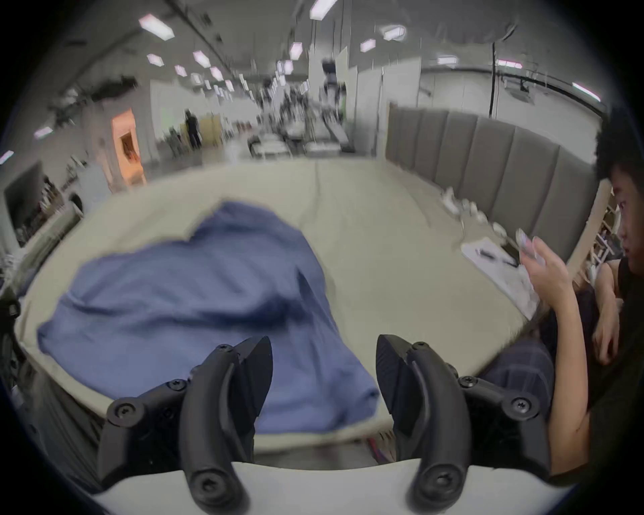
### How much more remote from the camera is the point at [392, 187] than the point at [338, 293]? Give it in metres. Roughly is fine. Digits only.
0.36

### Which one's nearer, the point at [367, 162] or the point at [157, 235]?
point at [157, 235]

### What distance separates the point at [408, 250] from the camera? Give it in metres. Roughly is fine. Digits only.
0.34

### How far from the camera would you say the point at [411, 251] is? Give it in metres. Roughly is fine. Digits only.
0.34

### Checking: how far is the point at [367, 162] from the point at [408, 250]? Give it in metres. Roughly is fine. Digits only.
0.79

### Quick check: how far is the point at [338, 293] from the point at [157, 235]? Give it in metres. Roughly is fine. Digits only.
0.44

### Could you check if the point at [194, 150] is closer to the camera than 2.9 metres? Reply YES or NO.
NO

